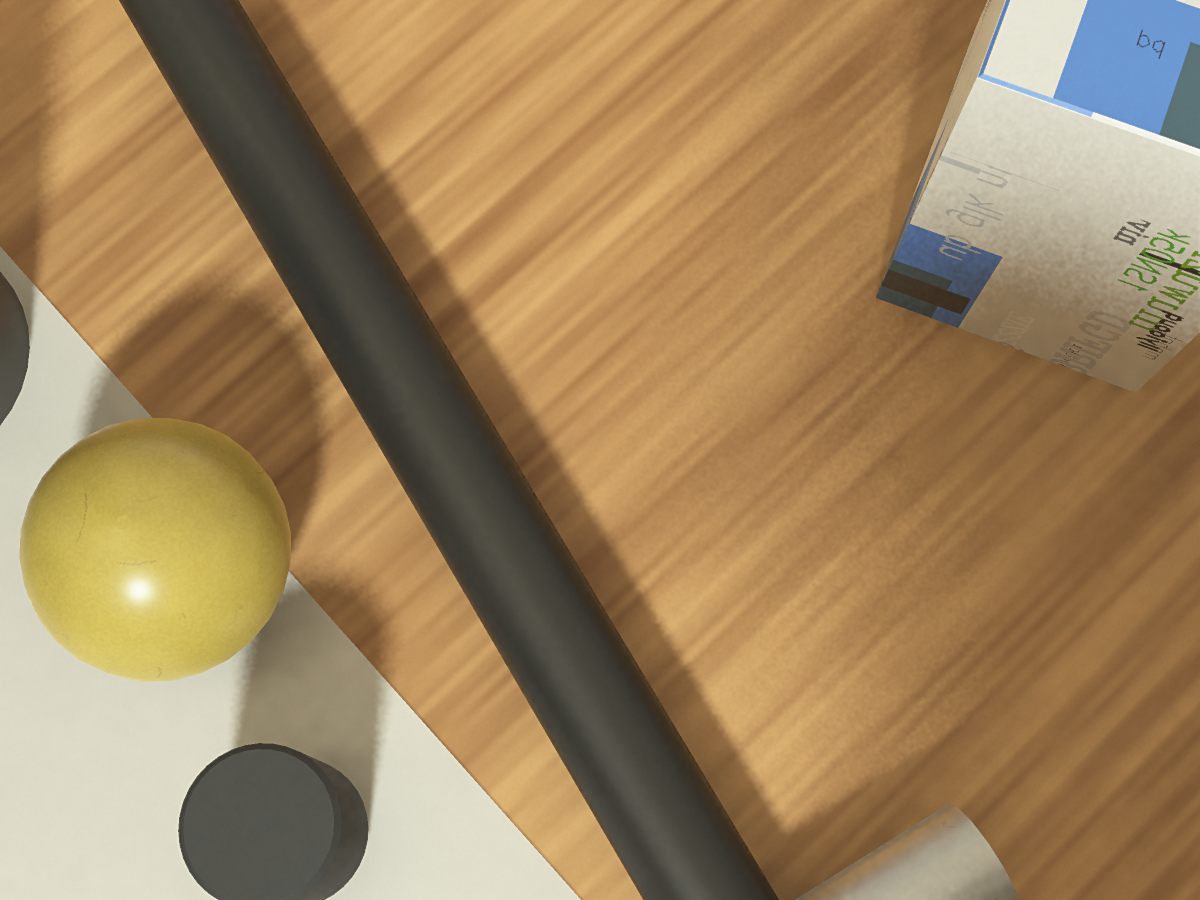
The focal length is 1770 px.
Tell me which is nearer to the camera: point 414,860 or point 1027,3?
point 1027,3

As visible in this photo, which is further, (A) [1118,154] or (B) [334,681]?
(B) [334,681]

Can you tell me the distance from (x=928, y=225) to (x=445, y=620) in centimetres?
14.0

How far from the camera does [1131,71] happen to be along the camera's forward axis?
30.9 cm

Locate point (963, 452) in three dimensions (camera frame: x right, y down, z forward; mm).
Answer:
(86, 1, 417)

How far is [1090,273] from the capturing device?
0.367 metres

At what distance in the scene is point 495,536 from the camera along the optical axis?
0.386 meters

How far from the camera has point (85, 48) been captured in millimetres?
442

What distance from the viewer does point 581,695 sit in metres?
0.378

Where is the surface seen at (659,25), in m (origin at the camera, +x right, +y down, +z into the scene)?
(0.015, -0.106, 0.444)

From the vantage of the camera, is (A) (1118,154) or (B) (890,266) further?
(B) (890,266)

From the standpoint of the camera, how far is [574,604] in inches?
15.13

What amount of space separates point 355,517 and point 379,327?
4.7cm

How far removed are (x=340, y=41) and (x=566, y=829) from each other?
7.91 inches

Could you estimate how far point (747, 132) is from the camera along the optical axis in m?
0.437

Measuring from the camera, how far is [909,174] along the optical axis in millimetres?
434

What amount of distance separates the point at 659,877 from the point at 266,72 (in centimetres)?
20.5
